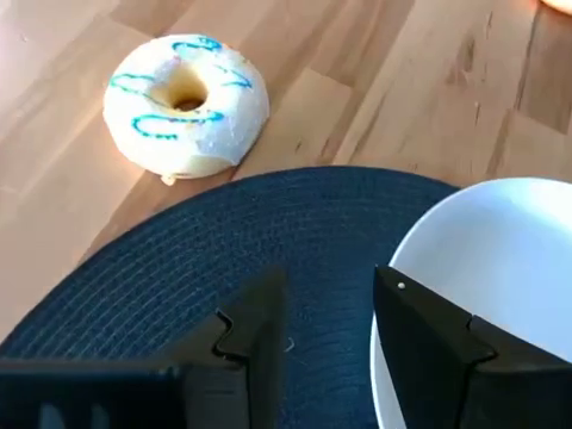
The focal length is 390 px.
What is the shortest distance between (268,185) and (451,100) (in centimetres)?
14.1

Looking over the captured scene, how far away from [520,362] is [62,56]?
0.907 ft

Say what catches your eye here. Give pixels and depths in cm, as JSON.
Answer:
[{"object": "cream donut", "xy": [187, 91], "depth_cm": 21.4}, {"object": "empty white plate", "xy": [515, 297], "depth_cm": 20.2}]

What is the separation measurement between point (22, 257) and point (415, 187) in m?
0.21

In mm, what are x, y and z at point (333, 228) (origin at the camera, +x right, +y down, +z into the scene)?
(26, 7, 210)

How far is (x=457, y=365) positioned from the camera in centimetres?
6.2

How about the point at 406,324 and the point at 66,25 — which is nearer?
the point at 406,324

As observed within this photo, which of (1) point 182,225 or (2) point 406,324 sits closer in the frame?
(2) point 406,324

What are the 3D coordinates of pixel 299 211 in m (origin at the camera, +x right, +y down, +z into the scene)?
(0.008, -0.002, 0.212)

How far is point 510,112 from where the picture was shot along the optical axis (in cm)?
25.7

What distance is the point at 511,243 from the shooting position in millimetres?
212

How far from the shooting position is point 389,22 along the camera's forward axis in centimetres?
27.8

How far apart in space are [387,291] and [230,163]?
5.29 inches

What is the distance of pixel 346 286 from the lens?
19.8 centimetres

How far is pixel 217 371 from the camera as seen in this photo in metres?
0.04

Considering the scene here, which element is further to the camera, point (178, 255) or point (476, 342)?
point (178, 255)

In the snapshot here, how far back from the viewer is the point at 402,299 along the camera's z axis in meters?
0.08

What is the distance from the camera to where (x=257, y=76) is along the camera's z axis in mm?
217
